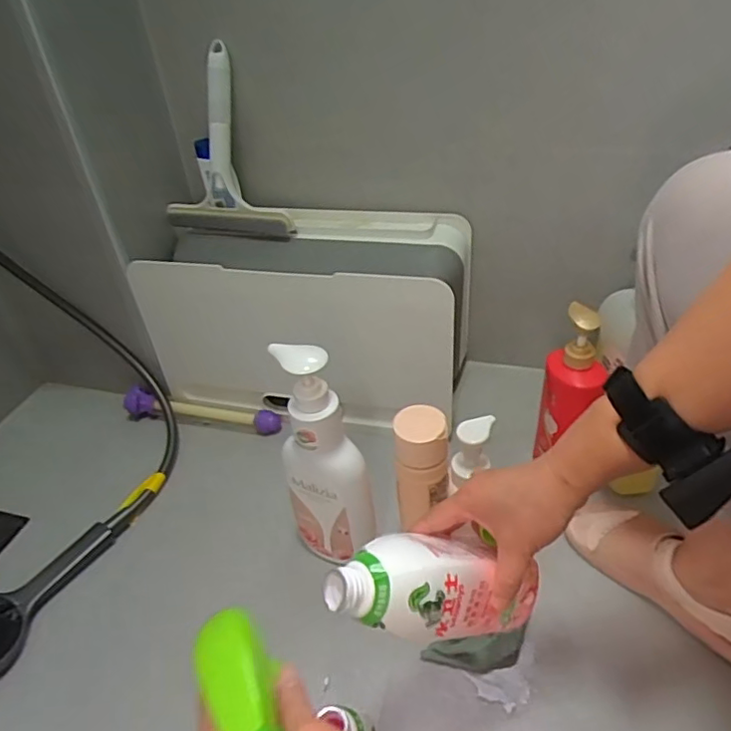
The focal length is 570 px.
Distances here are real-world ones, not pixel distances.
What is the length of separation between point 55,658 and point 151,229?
0.629m

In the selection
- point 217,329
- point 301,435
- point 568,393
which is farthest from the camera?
point 217,329

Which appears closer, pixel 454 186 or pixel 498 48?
pixel 498 48

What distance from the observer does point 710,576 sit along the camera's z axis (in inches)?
22.47

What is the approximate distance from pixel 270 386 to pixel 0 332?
1.712ft

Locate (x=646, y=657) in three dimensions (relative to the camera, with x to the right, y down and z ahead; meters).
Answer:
(0.299, 0.310, 0.609)

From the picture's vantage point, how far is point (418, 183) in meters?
0.824

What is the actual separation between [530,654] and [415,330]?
1.347 feet

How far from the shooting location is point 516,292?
921 millimetres

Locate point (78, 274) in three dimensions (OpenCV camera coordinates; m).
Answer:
(-0.450, -0.143, 0.899)

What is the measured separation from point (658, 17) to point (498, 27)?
0.181 metres

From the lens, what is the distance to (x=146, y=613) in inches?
29.28

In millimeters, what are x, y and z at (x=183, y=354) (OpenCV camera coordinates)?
(-296, -19, 934)

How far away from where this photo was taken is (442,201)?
0.841 metres

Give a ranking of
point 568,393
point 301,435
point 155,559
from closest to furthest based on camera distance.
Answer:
point 301,435 < point 568,393 < point 155,559

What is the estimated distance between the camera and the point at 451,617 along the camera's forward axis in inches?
15.48

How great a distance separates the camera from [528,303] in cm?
92.9

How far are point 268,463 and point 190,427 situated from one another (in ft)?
0.543

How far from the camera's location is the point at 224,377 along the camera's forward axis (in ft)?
3.058

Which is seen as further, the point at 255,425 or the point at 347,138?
the point at 255,425

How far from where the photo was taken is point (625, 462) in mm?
377

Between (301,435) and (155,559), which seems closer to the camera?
(301,435)

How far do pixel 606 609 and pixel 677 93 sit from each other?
2.016 feet
